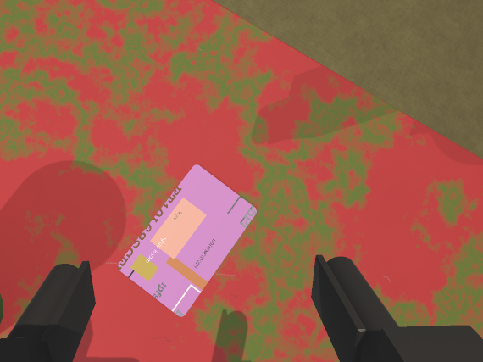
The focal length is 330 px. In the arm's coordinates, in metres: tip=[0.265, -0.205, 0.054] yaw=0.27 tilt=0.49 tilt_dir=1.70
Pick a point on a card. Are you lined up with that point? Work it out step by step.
Card: at (187, 240)
Spot straight below the gripper: (192, 247)
Offset right in the image: about -0.003 m
Offset up in the image: about 0.004 m
Image right, in the arm's axes = (cos(yaw), sin(yaw)) = (cos(0.27), sin(0.27)) = (0.964, 0.267)
Image up, in the arm's axes = (-sin(yaw), cos(yaw)) = (-0.267, 0.964)
Move = offset right * image right + offset up * image up = -0.003 * (0.964, 0.267) + 0.004 * (-0.267, 0.964) = (-0.004, 0.003) m
New position = tip + move = (0.265, -0.205) + (-0.004, 0.003) = (0.261, -0.202) m
Distance to move = sqrt((-0.004)^2 + 0.003^2) = 0.005 m
Lined up (within 0.02 m)? 0.005 < 0.02, so yes
